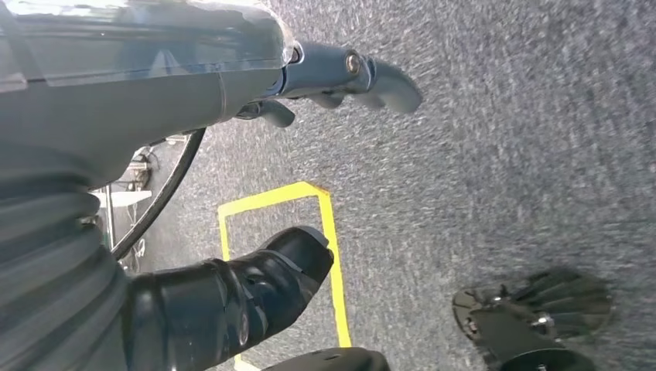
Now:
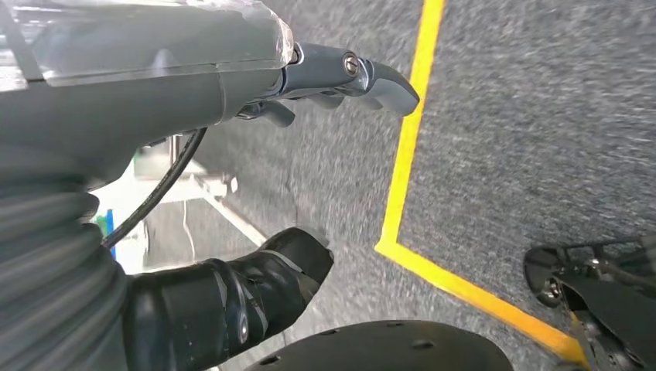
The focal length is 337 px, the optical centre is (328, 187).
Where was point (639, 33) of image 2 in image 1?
[549, 115]
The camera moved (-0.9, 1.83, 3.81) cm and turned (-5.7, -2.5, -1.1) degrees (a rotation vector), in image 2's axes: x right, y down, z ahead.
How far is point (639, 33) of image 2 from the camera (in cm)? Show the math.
Same point in image 1: (549, 115)
Lens distortion: small
Corrected for the turn = (549, 115) rotated by (5.7, 2.5, 1.1) degrees = (579, 81)
Shift in x = 579 - 639 = -60 px
Pixels from centre = 579 - 328 = 251 px
Depth = (focal length * move right - pixels from centre * move ahead) / shift = (337 * (-0.9) - 251 * 3.81) / (-60) = (-303.3 - 956.31) / (-60) = -1259.61 / (-60) = 21.0 cm
